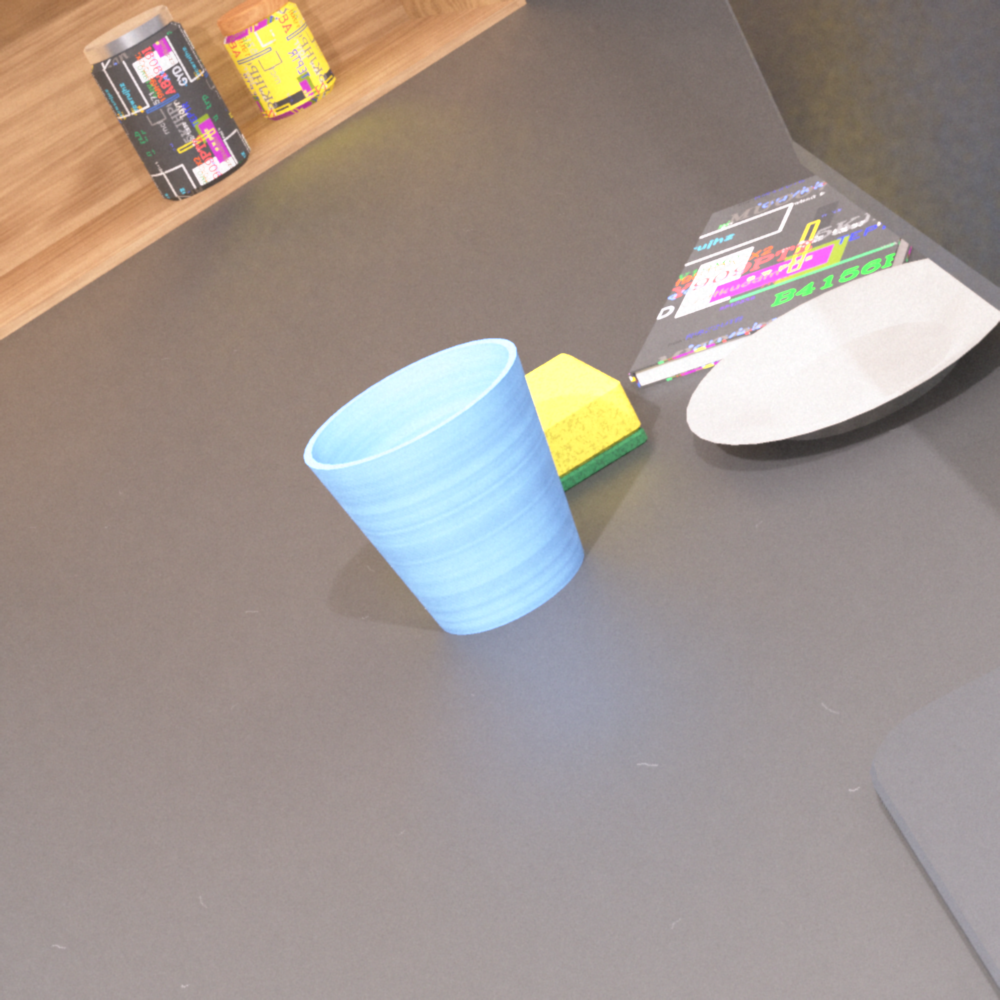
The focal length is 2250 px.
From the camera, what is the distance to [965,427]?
2.687ft

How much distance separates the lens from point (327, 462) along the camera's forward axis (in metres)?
0.88

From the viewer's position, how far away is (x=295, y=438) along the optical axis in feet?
3.94

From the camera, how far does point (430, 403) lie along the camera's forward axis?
90.3cm

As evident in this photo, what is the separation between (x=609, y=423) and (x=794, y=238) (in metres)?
0.17

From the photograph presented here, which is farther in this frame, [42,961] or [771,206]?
[771,206]

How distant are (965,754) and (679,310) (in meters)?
0.47

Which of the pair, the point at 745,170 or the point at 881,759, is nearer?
the point at 881,759

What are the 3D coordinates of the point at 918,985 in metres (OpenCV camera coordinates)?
(0.103, 0.120, 0.555)

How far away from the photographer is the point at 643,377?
1.01m

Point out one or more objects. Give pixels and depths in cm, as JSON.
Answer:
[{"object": "plate", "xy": [842, 358], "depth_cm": 92.1}]

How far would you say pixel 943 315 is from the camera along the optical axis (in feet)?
2.97

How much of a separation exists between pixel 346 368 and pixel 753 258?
11.51 inches

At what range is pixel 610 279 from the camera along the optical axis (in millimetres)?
1180

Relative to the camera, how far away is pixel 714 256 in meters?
1.10

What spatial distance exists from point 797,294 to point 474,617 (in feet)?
0.78

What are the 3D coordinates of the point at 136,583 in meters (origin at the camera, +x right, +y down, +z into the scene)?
(-0.180, 0.041, 1.115)

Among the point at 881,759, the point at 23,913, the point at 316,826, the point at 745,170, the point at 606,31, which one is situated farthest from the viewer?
the point at 606,31
